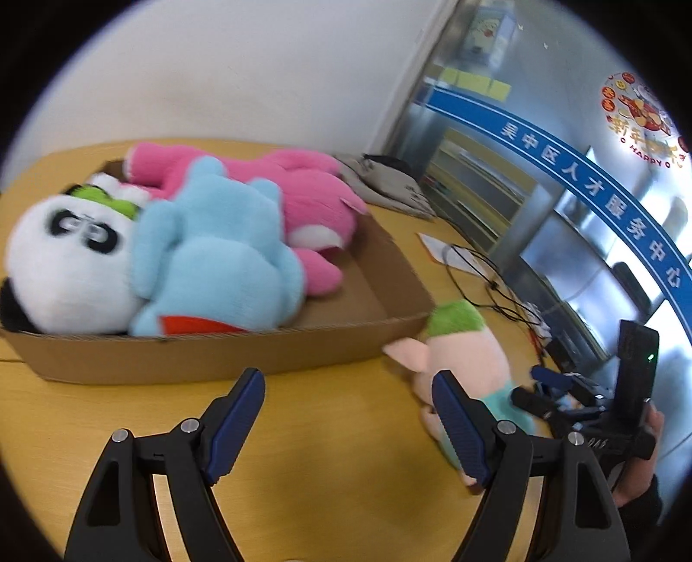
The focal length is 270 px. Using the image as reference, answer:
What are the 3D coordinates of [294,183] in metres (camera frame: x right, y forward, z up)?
(-0.065, 0.315, 0.140)

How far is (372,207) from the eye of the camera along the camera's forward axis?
2.097ft

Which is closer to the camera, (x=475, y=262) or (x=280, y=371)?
(x=280, y=371)

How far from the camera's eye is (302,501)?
167mm

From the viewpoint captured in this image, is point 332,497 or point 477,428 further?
point 332,497

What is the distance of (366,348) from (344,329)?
59 mm

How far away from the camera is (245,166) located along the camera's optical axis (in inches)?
12.04

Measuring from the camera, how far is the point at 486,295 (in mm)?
524

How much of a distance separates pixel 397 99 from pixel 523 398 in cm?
105.3

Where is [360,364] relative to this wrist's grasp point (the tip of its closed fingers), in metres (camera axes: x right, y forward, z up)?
(0.017, 0.160, -0.044)

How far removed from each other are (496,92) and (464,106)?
135mm

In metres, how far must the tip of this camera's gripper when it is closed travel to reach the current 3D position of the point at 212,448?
0.08

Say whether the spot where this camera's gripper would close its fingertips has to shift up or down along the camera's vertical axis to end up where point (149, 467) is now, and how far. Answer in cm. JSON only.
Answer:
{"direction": "down", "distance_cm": 2.1}

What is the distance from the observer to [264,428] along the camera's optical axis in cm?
20.3

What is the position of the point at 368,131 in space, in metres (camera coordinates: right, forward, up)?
(0.087, 0.886, 0.625)

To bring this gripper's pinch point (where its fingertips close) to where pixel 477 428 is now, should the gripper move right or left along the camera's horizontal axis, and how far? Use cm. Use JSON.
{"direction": "right", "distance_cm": 4.3}

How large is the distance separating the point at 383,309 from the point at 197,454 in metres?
0.31

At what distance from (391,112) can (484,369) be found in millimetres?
1000

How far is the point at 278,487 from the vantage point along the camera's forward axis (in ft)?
0.56

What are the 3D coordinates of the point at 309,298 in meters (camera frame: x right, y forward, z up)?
(-0.045, 0.323, -0.006)

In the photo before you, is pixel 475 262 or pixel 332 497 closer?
pixel 332 497

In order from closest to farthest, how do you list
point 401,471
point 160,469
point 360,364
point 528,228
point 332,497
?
point 160,469, point 332,497, point 401,471, point 360,364, point 528,228

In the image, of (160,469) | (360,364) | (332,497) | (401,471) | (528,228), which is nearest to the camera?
(160,469)

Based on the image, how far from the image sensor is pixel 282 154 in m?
0.35

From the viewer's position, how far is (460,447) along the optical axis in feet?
0.25

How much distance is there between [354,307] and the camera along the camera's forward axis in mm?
340

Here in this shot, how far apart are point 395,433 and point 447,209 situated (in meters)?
0.78
